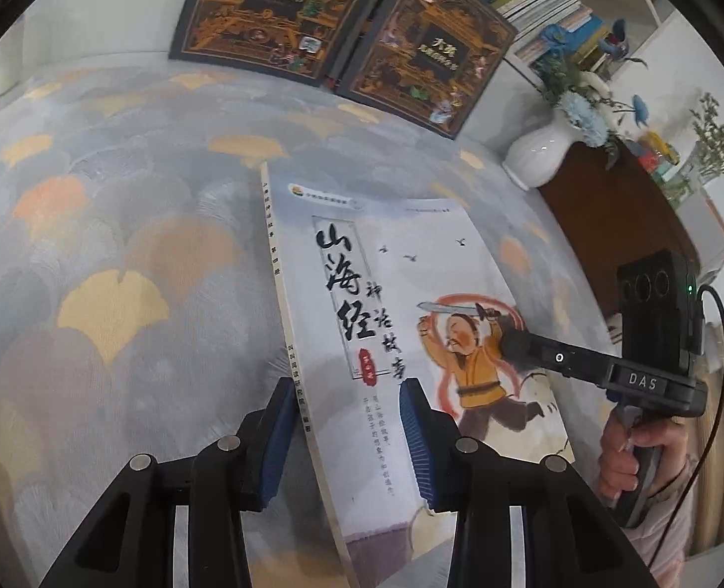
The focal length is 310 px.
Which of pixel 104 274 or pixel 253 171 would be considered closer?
pixel 104 274

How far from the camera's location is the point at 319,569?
8.6cm

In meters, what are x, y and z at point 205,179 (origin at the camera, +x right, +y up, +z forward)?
(-0.089, 0.067, 0.152)

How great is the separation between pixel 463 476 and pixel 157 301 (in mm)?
132

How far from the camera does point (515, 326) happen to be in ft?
0.690

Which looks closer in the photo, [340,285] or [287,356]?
[287,356]

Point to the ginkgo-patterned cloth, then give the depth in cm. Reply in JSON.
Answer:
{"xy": [103, 253], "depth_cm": 10.5}

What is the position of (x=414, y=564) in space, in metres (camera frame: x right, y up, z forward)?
(0.026, -0.121, 0.096)

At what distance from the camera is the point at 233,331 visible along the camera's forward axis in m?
0.123

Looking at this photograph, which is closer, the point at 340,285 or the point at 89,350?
the point at 89,350

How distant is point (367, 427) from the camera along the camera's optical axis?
123mm

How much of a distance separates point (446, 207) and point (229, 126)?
19.0 centimetres

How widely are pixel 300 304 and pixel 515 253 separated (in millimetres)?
248

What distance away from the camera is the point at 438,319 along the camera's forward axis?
0.580 ft

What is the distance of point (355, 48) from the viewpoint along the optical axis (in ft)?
0.909

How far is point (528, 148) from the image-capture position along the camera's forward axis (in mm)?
431

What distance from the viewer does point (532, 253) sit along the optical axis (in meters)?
0.321

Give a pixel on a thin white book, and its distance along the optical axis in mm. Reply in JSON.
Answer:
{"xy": [391, 283], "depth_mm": 176}

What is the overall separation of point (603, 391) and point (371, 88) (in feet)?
1.525

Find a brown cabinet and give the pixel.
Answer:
(615, 224)
